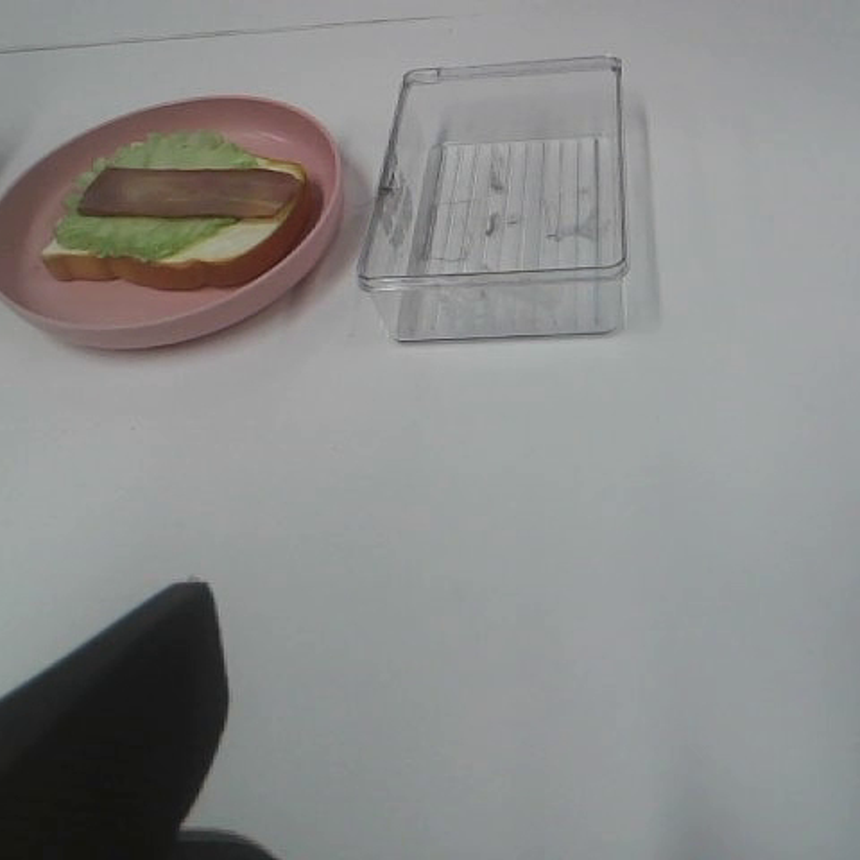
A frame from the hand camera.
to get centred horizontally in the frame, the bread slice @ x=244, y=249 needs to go right.
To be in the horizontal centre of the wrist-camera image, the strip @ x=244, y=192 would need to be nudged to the right.
